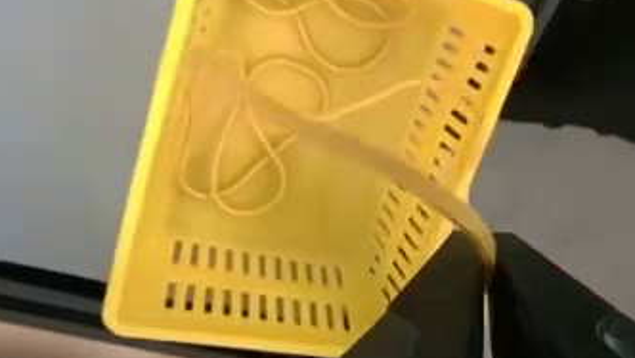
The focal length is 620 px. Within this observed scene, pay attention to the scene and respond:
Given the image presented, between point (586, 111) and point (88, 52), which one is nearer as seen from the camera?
point (88, 52)

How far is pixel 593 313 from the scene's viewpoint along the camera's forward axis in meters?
0.07

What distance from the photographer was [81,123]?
25.7 centimetres

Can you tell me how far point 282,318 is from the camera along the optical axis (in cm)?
25.5

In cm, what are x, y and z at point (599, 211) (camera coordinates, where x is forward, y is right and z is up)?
(131.0, 63.2, -7.5)

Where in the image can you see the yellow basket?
(310,131)

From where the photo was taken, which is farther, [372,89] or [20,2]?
[372,89]

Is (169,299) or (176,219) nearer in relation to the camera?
(169,299)

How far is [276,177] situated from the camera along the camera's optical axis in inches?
10.75

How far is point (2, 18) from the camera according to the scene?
23.7cm

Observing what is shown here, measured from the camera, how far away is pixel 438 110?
0.810 feet

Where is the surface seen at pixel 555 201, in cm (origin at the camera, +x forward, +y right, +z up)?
(127.6, 51.3, -5.1)

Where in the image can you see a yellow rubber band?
(366, 159)

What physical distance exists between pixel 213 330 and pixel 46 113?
103mm

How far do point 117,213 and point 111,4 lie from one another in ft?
0.28

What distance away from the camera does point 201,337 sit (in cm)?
23.6

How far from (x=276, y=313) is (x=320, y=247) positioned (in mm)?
42

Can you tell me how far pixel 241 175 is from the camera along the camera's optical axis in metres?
0.27

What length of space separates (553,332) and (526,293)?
1.1 centimetres
